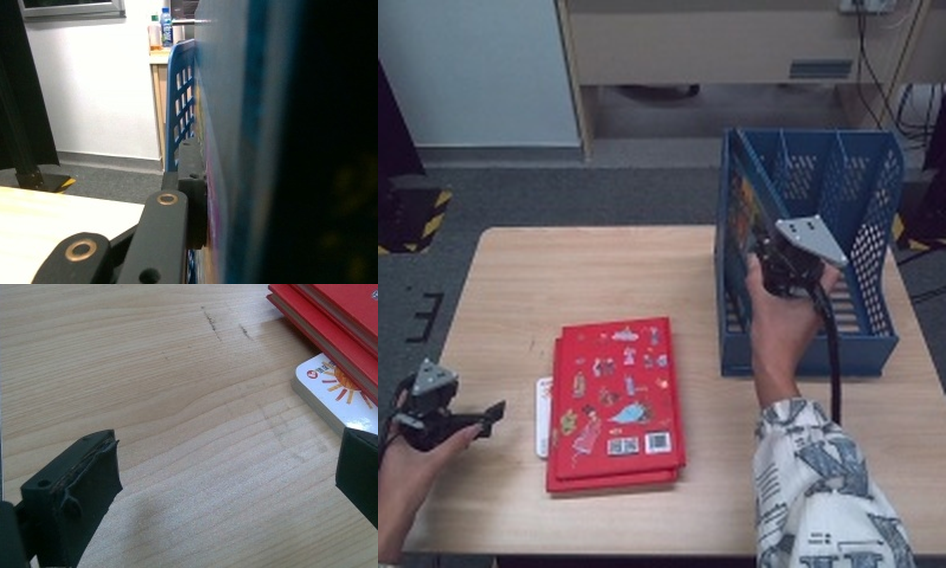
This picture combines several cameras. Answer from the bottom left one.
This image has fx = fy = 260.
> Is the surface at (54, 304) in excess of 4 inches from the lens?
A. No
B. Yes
B
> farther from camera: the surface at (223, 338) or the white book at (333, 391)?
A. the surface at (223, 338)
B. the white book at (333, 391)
A
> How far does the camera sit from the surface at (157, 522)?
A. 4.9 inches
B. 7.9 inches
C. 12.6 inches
A
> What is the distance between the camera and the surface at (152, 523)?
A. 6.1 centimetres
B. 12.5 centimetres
B
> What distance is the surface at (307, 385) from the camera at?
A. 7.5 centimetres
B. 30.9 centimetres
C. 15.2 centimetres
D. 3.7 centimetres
C
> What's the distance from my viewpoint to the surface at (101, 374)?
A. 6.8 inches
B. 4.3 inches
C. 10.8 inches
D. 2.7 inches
A
